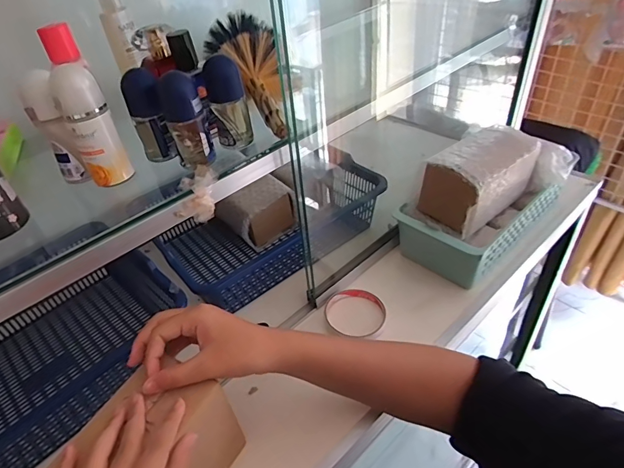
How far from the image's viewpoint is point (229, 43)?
0.47m

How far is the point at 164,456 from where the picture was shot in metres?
0.30

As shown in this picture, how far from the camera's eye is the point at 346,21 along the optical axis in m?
1.86

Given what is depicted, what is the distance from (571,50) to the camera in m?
1.40

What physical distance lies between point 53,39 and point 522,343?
3.714 ft

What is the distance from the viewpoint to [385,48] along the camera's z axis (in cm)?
177.6

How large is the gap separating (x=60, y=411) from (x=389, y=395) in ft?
1.30

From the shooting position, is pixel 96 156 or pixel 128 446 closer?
pixel 128 446

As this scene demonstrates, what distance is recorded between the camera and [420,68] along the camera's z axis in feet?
5.60

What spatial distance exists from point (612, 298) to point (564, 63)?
3.630ft

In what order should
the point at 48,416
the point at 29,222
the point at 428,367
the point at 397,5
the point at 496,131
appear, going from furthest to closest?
1. the point at 397,5
2. the point at 496,131
3. the point at 48,416
4. the point at 428,367
5. the point at 29,222

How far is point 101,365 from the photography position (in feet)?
1.72

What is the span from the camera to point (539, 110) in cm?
153.6

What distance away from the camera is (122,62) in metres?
0.46

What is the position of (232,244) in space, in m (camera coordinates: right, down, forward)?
(-0.135, 0.018, 0.682)

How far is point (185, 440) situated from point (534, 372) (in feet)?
5.56

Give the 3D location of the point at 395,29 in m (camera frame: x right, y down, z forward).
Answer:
(0.335, -0.825, 1.659)

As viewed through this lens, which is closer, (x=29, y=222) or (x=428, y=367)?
(x=29, y=222)

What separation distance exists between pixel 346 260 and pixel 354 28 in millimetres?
1539

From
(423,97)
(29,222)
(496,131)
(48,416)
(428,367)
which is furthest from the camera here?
(423,97)

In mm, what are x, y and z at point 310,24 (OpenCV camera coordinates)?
(-12, -1128, 2193)

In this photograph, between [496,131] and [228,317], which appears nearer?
[228,317]

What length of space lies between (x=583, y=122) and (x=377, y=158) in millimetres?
1074
